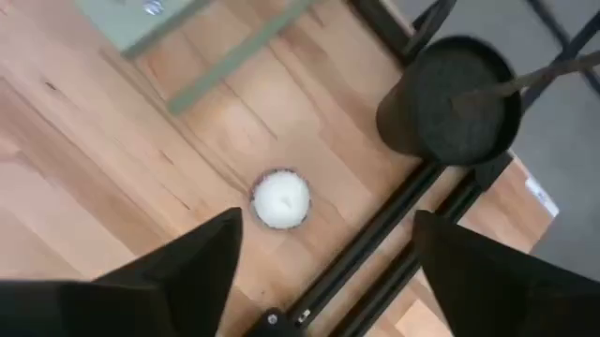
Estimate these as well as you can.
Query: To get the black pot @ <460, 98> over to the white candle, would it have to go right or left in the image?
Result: left
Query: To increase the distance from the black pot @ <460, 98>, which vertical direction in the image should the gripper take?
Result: down
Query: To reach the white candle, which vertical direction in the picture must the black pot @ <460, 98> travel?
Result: down
